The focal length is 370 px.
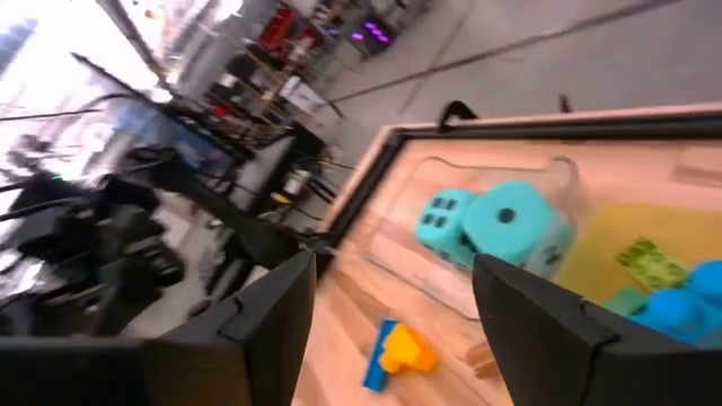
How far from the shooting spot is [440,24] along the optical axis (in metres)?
3.86

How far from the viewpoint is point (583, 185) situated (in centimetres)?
42.0

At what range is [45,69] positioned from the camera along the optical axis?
10.913 ft

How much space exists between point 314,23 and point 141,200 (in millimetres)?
5465

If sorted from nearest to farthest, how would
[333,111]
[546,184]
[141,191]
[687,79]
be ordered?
1. [546,184]
2. [141,191]
3. [687,79]
4. [333,111]

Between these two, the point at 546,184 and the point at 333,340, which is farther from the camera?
the point at 333,340

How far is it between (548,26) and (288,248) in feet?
7.58

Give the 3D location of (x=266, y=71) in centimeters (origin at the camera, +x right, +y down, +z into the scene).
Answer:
(-127.8, -179.8, 494.8)

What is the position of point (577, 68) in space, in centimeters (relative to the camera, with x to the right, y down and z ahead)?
(109.9, -69.6, 185.8)

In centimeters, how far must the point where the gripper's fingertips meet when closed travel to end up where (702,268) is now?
25.8

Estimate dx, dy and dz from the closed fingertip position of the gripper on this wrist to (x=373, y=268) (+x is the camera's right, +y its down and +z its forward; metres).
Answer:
(0.012, 0.097, 0.553)

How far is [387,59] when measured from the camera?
15.277 feet

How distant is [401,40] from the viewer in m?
4.67

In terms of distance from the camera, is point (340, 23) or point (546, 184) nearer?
point (546, 184)

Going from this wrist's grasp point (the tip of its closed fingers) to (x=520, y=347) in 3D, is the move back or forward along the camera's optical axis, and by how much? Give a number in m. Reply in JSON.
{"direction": "back", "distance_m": 0.029}

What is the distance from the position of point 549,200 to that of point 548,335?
323 mm

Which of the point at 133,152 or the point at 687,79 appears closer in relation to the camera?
the point at 133,152

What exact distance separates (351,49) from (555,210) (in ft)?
19.38

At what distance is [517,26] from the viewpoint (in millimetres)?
2568

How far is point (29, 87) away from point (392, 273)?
13.827ft

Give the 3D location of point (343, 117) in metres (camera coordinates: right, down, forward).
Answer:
(-0.226, -1.093, 4.630)

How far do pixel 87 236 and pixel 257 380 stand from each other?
39.6cm

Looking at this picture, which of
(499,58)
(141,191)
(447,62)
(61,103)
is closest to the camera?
(141,191)

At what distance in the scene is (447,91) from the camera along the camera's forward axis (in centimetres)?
284.8

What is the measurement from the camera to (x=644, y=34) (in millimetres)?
1642

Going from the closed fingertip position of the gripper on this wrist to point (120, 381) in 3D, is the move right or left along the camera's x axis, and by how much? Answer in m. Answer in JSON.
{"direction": "left", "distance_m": 0.035}

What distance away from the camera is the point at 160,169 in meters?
0.69
